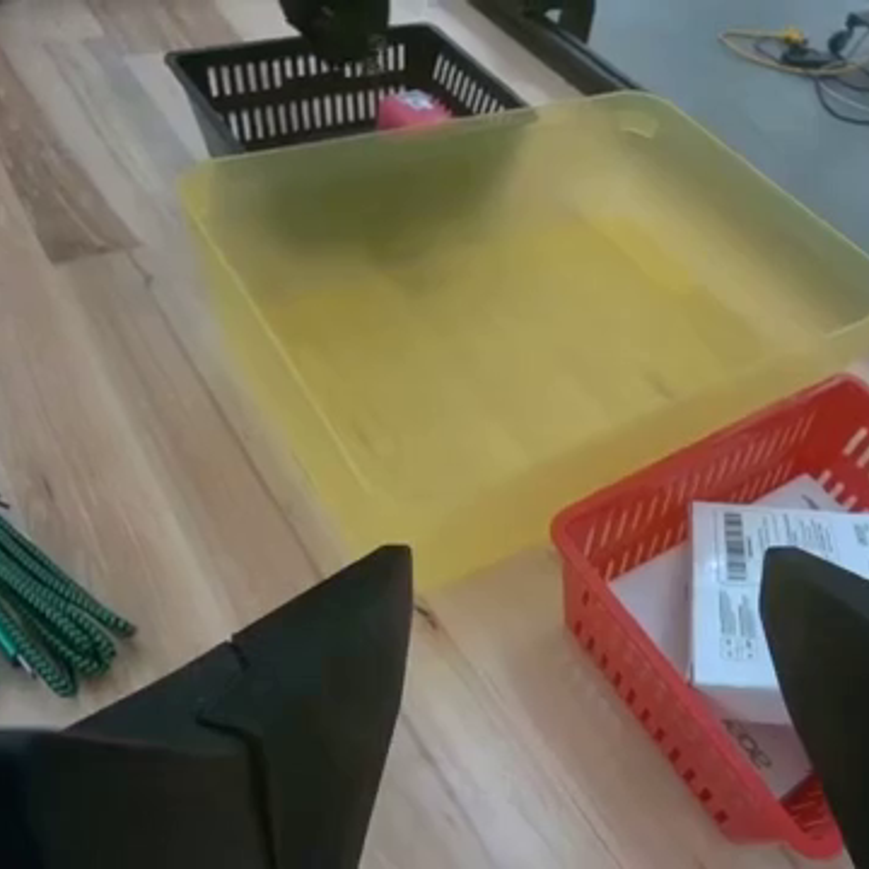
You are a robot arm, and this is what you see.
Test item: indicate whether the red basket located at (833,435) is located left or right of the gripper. right
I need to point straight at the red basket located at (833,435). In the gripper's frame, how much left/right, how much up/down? right 0.115 meters, down 0.052 meters
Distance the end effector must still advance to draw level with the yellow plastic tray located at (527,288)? 0.302 meters
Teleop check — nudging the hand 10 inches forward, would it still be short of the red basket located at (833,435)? no
